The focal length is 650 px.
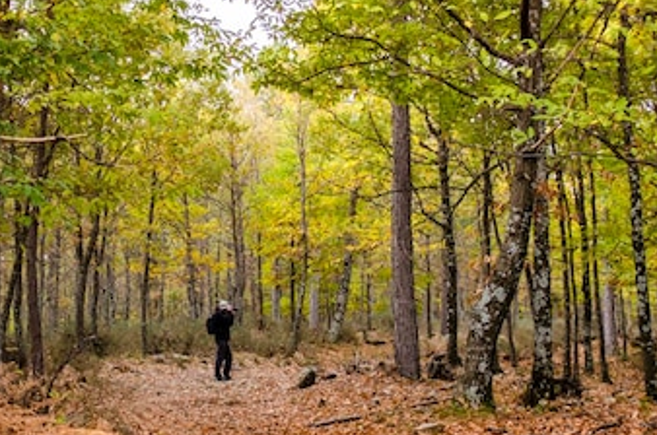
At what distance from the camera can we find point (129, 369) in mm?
17790

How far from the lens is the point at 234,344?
2286 cm

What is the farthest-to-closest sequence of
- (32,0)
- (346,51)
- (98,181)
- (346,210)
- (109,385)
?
(346,210)
(109,385)
(98,181)
(346,51)
(32,0)

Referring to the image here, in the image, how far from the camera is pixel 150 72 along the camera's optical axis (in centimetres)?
906

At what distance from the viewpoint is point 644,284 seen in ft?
38.3

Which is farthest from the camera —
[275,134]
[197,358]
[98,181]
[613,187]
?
[275,134]

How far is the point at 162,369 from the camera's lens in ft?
61.2

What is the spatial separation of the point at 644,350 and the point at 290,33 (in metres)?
7.58

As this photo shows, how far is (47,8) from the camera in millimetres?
7244

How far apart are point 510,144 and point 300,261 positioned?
14.6m

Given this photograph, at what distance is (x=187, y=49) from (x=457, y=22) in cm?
1092

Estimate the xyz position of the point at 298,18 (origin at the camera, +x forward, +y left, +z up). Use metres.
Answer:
(10.18, 0.50, 3.16)

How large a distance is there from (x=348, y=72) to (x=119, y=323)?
68.1ft

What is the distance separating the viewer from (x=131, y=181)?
40.9 ft

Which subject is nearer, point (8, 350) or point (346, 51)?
point (346, 51)

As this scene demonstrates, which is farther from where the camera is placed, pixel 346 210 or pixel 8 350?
pixel 346 210

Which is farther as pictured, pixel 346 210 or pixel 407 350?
pixel 346 210

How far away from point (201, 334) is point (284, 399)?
11.0 metres

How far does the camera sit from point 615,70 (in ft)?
43.1

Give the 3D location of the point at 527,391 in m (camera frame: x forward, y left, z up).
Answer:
(11.23, -3.08, -2.74)

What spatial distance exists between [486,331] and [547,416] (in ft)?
4.56

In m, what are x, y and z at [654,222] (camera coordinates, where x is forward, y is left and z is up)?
(17.92, -8.01, -0.06)

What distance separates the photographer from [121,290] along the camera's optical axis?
58.5m
